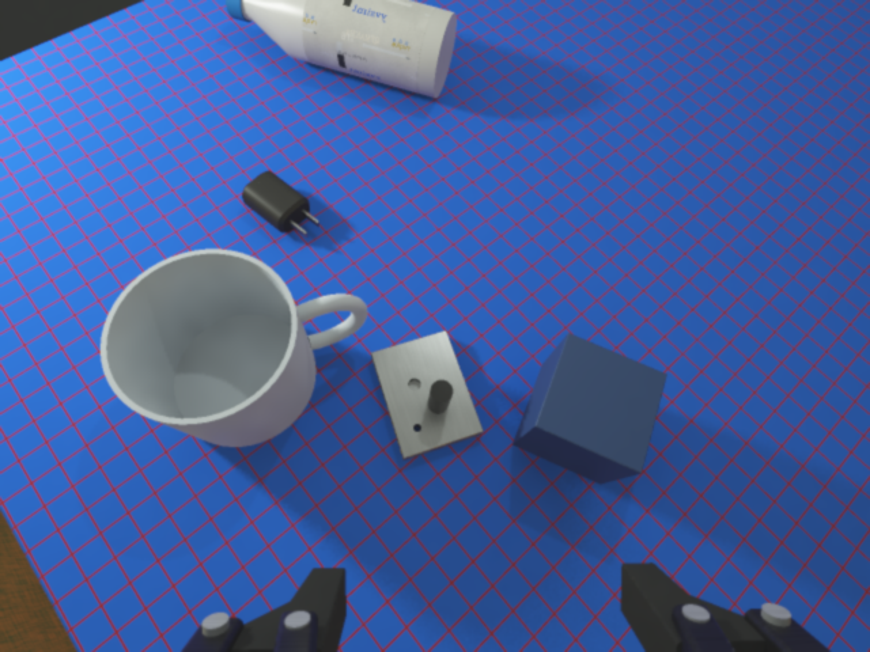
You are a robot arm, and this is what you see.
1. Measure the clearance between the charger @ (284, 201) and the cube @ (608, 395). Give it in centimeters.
19.4 centimeters
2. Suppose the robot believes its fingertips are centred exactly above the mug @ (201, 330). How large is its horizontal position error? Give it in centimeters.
16.9 centimeters
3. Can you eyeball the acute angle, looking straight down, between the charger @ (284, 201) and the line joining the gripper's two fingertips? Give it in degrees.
40 deg
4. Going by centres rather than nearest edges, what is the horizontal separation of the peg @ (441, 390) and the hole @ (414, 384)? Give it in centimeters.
2.0 centimeters
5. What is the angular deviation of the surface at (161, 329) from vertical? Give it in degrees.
2 deg
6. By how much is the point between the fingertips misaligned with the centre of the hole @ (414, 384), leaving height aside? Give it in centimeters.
10.6 centimeters
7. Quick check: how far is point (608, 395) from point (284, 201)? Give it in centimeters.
26.0 centimeters
